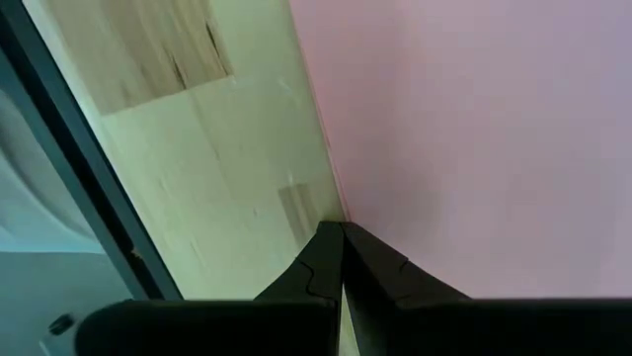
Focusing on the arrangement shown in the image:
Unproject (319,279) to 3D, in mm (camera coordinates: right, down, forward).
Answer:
(1, 20, 64)

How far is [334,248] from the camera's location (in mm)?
80

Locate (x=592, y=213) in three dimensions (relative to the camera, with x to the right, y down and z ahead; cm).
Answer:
(8.3, 1.0, 9.4)

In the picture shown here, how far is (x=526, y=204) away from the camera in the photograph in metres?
0.095

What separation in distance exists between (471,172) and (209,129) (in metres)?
0.075

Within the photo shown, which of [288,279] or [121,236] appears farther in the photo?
[121,236]

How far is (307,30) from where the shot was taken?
2.93 inches

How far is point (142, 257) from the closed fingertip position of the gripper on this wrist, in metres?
0.076

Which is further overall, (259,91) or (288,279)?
(259,91)

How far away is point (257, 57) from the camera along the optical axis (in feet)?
0.266

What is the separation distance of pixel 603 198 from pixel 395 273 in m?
0.073

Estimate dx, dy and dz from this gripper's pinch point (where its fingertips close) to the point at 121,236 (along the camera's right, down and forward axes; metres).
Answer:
(-0.080, 0.003, 0.005)

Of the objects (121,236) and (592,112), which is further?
(121,236)

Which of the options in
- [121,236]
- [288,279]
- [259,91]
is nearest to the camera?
[288,279]

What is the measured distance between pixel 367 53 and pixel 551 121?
5.3 cm

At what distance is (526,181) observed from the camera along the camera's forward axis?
0.301 feet

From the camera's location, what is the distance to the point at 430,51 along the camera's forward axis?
76 millimetres

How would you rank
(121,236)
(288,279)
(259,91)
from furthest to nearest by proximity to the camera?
(121,236) > (259,91) > (288,279)

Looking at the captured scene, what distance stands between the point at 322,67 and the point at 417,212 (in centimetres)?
5.0

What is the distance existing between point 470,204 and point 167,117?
3.64 inches

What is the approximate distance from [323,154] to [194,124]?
3.8cm

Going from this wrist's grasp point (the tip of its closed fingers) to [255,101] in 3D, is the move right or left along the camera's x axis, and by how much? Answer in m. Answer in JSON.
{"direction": "left", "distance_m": 0.026}

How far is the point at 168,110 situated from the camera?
3.59 inches

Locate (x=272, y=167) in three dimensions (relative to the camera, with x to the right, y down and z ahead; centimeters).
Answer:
(-1.2, -0.3, 9.2)

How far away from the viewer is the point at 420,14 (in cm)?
7.5

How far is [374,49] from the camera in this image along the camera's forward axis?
2.94 inches
